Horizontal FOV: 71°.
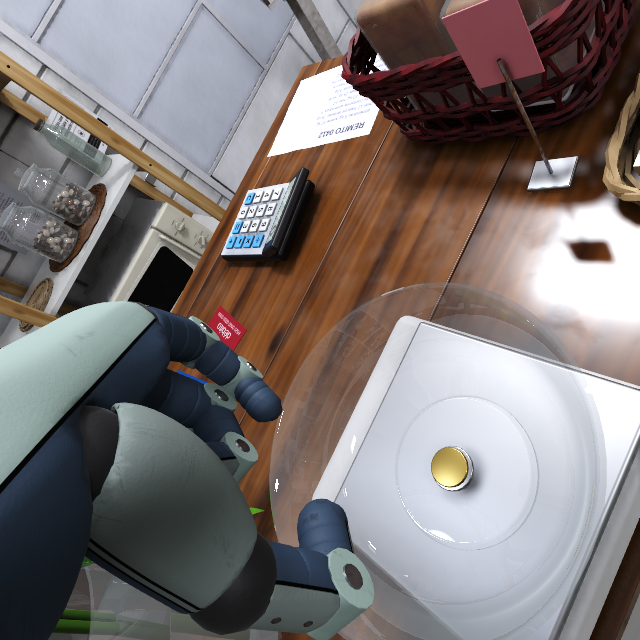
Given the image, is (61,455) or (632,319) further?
(632,319)

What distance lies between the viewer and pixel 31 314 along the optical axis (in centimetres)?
137.1

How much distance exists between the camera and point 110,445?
0.073 meters

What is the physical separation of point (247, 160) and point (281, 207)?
5.826ft

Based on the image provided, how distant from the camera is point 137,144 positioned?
6.130 feet

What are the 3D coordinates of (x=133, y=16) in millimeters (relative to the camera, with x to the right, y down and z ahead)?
(-725, -1180, 1750)

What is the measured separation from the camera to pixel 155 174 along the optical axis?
1.500 meters

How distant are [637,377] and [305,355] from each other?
293 millimetres

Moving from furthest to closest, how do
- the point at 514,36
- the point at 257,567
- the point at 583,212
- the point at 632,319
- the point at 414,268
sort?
1. the point at 414,268
2. the point at 583,212
3. the point at 632,319
4. the point at 514,36
5. the point at 257,567

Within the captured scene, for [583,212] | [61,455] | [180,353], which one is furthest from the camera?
[583,212]

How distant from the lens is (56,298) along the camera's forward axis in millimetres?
1438

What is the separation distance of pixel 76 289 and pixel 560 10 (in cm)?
195.0

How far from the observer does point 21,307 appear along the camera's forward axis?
4.428ft

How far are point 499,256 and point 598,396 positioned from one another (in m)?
0.167

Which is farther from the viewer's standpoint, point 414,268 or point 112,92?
point 112,92

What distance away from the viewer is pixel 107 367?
86 millimetres

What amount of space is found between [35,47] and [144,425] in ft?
6.637

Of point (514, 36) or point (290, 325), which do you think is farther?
point (290, 325)

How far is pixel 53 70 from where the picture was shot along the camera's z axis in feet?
5.310

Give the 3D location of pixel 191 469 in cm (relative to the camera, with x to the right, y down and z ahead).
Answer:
(-2.2, 2.6, 7.8)

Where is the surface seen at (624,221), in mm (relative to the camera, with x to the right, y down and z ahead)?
(220, -71, 325)

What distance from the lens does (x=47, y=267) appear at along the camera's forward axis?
65.44 inches

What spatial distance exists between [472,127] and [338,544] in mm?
422
